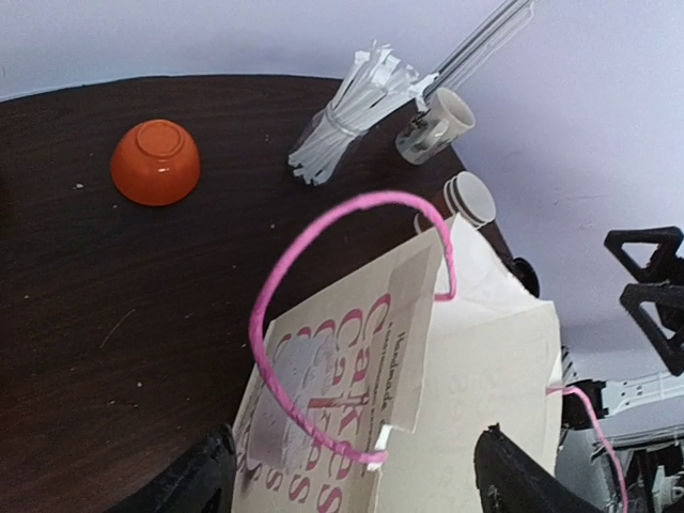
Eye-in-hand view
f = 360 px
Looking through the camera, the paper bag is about 18 cm away.
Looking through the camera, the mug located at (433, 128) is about 57 cm away.
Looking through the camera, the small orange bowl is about 34 cm away.
